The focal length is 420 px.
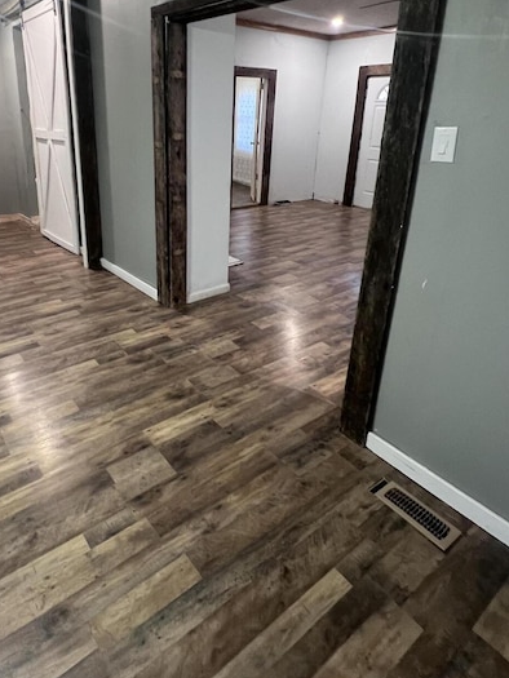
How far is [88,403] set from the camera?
2.19 m

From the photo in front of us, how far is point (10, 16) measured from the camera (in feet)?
12.9

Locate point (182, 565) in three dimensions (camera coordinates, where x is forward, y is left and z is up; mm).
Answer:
(1588, 265, -730)

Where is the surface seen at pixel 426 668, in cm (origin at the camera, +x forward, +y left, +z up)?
(146, -44, -87)

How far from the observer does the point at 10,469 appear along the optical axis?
1800 mm

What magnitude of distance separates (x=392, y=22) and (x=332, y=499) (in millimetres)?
6102

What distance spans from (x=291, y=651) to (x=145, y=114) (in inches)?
113

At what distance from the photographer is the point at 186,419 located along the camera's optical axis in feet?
7.14

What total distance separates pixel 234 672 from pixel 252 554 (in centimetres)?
34

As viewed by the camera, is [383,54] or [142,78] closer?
[142,78]

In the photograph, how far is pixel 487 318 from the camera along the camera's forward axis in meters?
1.61

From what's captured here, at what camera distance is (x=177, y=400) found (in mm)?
2284

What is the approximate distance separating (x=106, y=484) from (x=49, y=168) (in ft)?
12.1

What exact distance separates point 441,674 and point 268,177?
6.24 m

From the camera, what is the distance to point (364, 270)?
1.84m

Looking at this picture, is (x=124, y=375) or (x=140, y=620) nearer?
(x=140, y=620)

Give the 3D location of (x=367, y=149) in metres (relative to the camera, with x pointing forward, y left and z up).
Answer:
(6.47, -1.73, 3.02)

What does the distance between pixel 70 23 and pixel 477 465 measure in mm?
3776

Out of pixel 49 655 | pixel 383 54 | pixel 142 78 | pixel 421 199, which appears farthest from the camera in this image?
pixel 383 54

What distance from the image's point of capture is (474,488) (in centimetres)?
187

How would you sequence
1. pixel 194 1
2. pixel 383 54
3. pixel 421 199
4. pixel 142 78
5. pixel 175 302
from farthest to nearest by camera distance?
1. pixel 383 54
2. pixel 175 302
3. pixel 142 78
4. pixel 194 1
5. pixel 421 199

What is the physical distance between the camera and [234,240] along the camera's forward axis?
4933 millimetres

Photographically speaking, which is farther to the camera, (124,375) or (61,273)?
(61,273)
